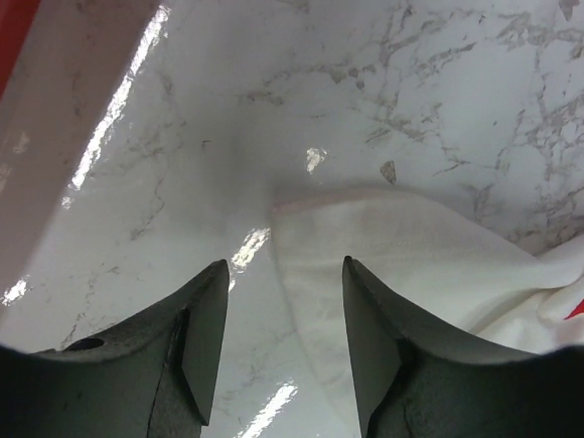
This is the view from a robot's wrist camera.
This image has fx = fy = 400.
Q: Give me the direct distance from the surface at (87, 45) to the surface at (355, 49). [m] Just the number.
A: 0.093
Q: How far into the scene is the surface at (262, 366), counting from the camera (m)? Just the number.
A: 0.198
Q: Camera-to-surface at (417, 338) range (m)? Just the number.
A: 0.078
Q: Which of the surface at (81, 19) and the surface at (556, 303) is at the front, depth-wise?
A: surface at (81, 19)
